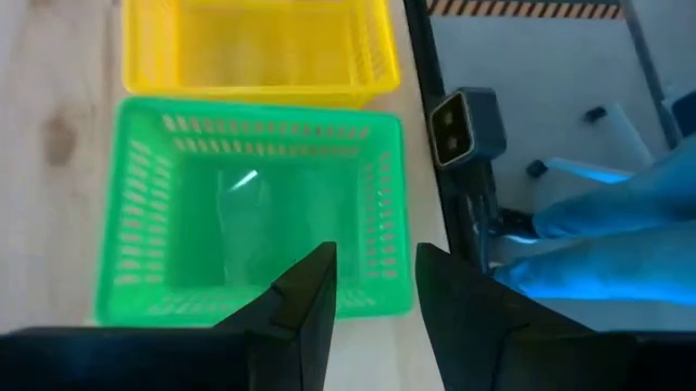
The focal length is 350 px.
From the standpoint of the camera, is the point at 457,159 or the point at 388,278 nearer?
the point at 388,278

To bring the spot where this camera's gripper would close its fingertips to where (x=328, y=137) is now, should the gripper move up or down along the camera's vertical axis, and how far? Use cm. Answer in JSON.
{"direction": "up", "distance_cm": 5.8}

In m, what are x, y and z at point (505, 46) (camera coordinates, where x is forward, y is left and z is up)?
(1.477, -0.652, 0.645)

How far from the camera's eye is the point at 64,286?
207 millimetres

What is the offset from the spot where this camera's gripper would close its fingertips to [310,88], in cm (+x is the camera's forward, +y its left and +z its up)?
(9.4, 3.3, 8.3)

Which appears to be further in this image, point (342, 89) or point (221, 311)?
point (342, 89)

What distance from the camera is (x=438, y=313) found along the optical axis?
0.09m

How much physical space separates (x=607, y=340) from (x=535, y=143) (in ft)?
5.06

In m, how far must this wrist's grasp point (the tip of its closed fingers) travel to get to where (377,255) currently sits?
0.12

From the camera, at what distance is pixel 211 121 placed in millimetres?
197

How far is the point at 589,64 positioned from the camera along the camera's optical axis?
156.7 cm

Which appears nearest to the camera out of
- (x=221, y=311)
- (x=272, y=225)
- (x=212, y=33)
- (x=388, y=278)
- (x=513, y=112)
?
(x=221, y=311)

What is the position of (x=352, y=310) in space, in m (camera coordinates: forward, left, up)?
(0.187, -0.001, -0.059)

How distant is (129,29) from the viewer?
192 millimetres

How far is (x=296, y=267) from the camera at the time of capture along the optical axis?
0.279ft

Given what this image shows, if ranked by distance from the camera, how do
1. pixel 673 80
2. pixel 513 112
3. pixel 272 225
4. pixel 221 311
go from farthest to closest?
pixel 673 80, pixel 513 112, pixel 272 225, pixel 221 311

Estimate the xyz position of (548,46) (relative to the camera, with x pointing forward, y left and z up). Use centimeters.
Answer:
(153.9, -87.4, 67.4)

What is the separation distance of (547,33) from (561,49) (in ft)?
0.32

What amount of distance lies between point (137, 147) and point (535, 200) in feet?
4.61

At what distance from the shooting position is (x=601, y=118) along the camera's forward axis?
149.6 cm

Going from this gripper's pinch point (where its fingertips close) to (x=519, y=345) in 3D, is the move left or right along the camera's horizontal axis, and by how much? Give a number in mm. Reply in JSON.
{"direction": "right", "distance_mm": 16}

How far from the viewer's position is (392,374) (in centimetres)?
23.5

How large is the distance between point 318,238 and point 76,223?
0.15 metres

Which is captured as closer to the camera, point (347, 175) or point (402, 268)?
point (402, 268)

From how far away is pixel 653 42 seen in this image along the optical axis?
5.278 ft

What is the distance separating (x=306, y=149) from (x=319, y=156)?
0.01 metres

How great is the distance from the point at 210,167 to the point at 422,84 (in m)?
0.18
